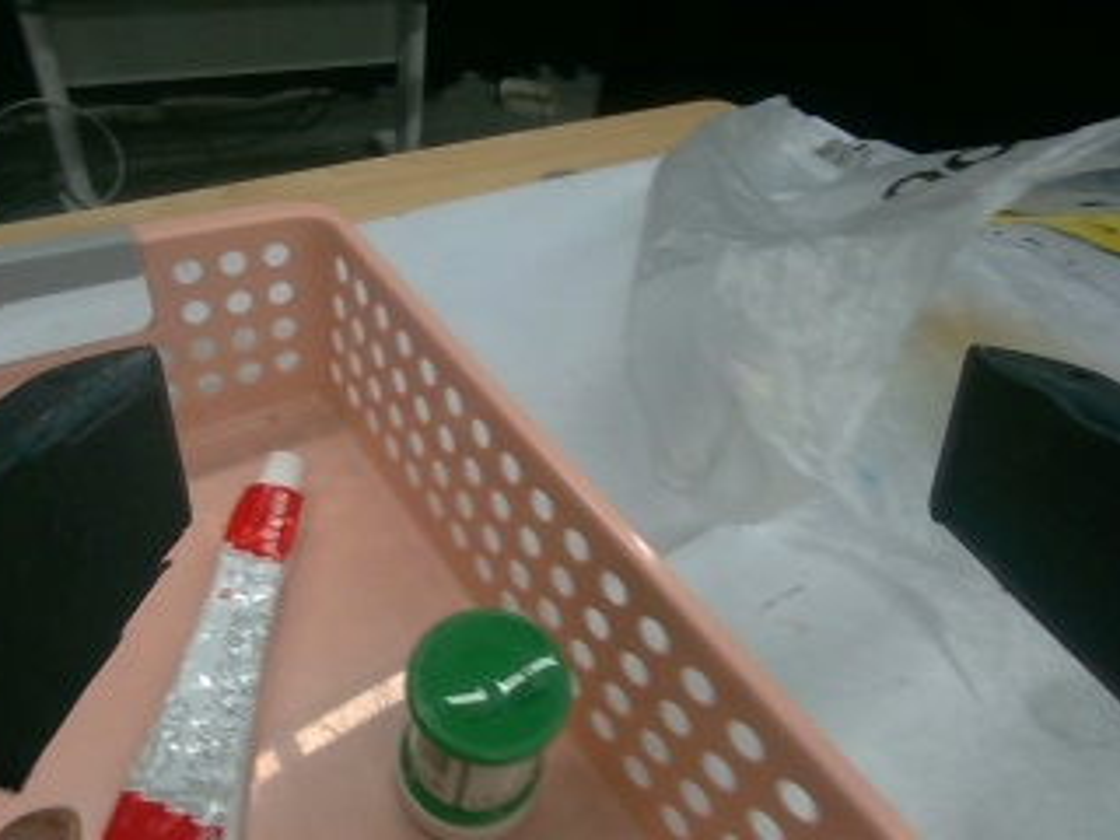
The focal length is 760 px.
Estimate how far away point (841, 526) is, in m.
0.307
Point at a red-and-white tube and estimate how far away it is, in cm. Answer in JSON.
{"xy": [215, 677], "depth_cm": 20.9}
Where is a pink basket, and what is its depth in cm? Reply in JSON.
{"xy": [516, 474], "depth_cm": 21.0}
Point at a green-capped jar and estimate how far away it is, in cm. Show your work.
Location: (481, 726)
Edges: (408, 718), (561, 732)
Size in pixels = √((561 − 408)² + (732 − 718)²) = 154 px
Physical size ≈ 3.5 cm
Depth = focal length × physical size ÷ size in pixels = 760 × 3.5 ÷ 154 = 17.3 cm
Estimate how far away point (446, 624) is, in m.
0.187
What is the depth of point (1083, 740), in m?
0.256
